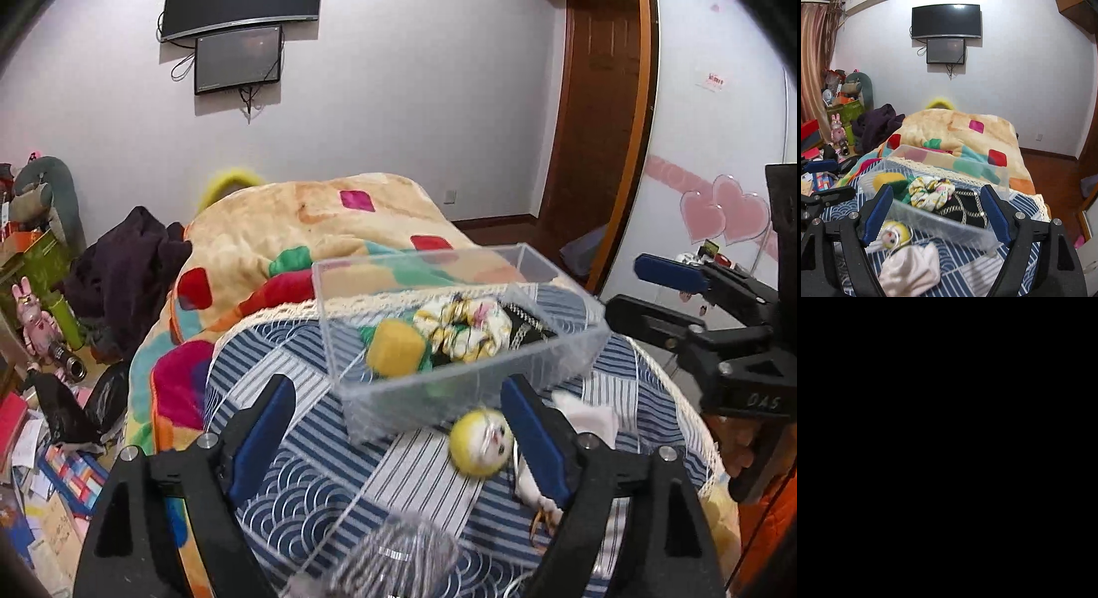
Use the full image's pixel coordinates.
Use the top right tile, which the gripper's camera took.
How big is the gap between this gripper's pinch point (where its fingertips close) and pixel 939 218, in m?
0.070

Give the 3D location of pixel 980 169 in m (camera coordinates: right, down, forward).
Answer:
(0.069, 0.047, 0.311)

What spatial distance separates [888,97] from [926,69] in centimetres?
59.7

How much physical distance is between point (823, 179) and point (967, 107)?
147.8cm

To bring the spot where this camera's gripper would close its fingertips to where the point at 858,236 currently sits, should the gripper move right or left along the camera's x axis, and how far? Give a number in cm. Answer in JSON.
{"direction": "left", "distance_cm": 3.6}

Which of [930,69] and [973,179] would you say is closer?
[973,179]

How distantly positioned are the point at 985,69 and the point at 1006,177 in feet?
4.537

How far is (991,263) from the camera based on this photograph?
0.168 metres

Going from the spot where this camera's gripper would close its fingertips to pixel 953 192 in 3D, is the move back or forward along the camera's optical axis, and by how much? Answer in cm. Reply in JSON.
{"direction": "forward", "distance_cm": 11.3}

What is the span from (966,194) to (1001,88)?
142.1 centimetres

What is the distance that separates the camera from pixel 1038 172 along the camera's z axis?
1.375m

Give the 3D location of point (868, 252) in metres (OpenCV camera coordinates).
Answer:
(-0.132, 0.177, 0.160)

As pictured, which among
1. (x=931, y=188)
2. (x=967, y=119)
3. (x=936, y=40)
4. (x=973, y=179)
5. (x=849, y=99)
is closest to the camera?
(x=931, y=188)

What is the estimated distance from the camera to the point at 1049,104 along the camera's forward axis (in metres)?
1.324

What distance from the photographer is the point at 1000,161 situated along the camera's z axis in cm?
56.5

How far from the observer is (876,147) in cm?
72.9

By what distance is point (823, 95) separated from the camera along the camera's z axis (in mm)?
1219

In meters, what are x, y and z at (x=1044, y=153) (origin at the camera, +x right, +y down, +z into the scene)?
(1.327, 0.061, 1.639)

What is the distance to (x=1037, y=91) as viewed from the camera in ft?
4.240

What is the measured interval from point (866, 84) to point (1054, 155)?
2674mm

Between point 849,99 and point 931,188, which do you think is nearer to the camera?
point 931,188

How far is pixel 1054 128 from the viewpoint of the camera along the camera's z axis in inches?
57.10

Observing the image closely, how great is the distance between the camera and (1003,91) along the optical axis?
1.371 meters

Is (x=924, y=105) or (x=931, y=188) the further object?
(x=924, y=105)

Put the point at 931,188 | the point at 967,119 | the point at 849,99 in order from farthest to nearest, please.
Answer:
1. the point at 849,99
2. the point at 967,119
3. the point at 931,188

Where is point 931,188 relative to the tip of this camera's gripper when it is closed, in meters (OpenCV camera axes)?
(-0.020, 0.033, 0.119)

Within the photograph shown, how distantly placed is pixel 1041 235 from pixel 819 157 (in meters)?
1.051
